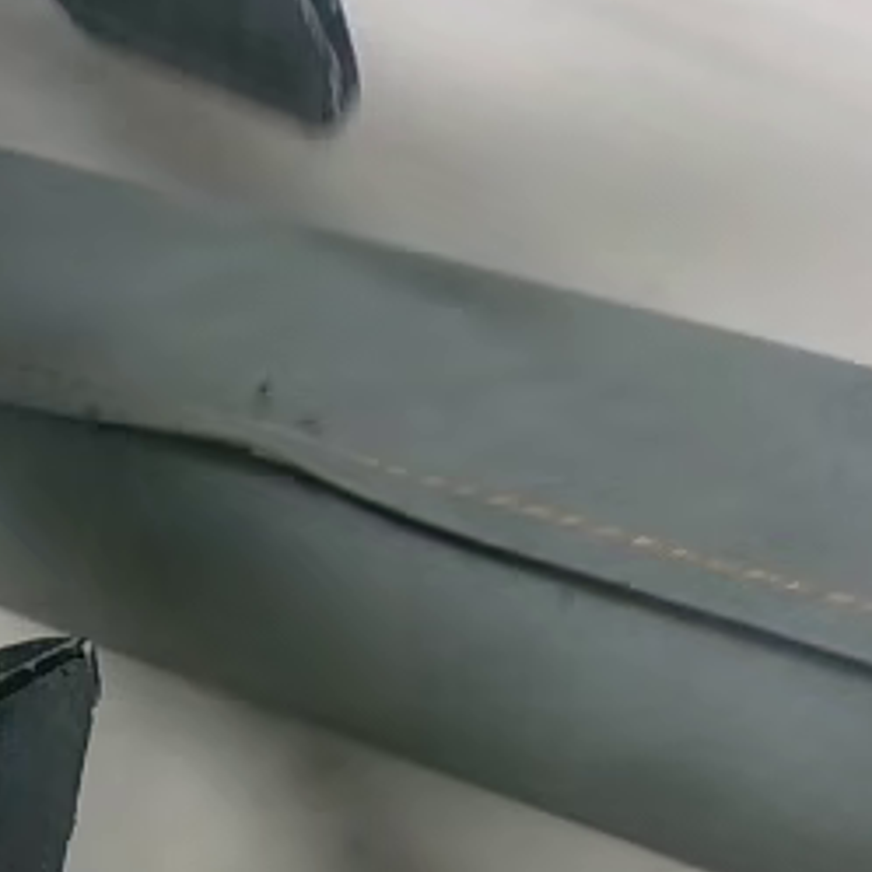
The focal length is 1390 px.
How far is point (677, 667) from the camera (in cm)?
12.1
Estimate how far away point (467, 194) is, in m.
0.204
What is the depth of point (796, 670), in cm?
11.7
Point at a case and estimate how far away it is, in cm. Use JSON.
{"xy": [337, 499], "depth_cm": 12.8}
